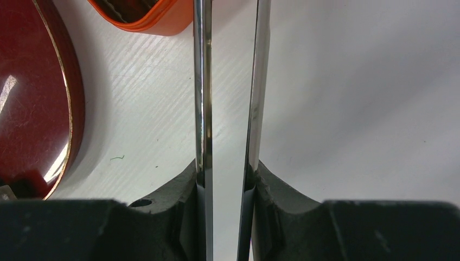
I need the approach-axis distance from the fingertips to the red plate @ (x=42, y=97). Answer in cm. The red plate @ (x=42, y=97): 7.8 cm.
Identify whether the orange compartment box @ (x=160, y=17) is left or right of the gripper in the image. Left, I think.
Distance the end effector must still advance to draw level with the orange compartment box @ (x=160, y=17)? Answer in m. Around 0.049 m forward.
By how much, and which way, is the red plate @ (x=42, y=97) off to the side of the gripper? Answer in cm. I'd say 17.1 cm to the left.
